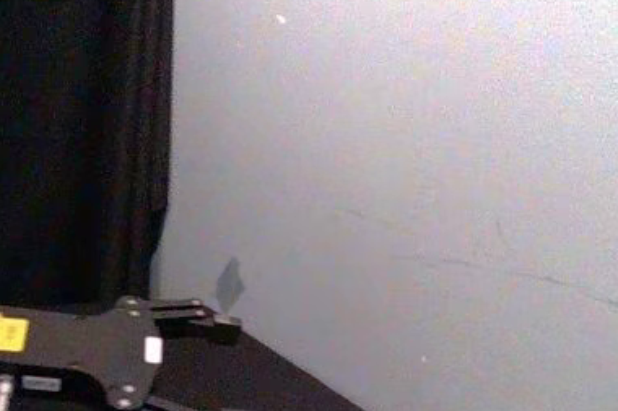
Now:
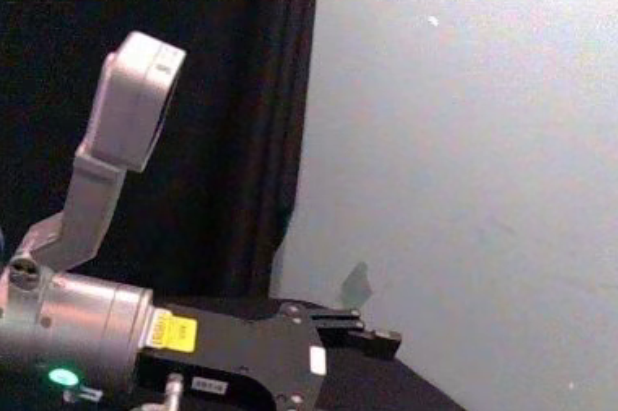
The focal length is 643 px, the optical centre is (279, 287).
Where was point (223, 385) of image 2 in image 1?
[56, 382]
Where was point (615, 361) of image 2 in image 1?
[457, 332]
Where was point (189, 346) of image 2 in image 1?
[18, 346]
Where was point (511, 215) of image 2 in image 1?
[361, 201]
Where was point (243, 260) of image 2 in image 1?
[118, 263]
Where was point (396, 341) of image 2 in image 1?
[235, 327]
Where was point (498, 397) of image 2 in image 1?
[362, 376]
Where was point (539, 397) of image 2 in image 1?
[396, 372]
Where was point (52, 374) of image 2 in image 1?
out of view
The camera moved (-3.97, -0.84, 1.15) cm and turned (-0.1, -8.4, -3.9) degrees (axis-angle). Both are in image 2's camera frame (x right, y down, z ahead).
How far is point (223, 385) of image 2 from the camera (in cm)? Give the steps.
In image 1: (56, 382)
Lens distortion: small
With the camera's turn undone = (56, 382) rotated by (0.1, 8.4, 3.9) degrees = (152, 366)
Parallax in x = 152 - 223 = -71 px
Pixels from centre = 152 - 279 = -127 px
Depth = (focal length * move right - pixels from centre * move ahead) / parallax = (643 * (-3.97) - (-127) * 1.15) / (-71) = (-2552.71 - (-146.05)) / (-71) = -2406.66 / (-71) = 33.9 cm
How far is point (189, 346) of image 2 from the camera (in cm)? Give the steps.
In image 1: (18, 346)
Lens distortion: small
With the camera's turn undone = (18, 346) rotated by (0.1, 8.4, 3.9) degrees = (119, 328)
Parallax in x = 119 - 189 = -70 px
Pixels from centre = 119 - 279 = -160 px
Depth = (focal length * move right - pixels from centre * move ahead) / parallax = (643 * (-3.97) - (-160) * 1.15) / (-70) = (-2552.71 - (-184)) / (-70) = -2368.71 / (-70) = 33.8 cm
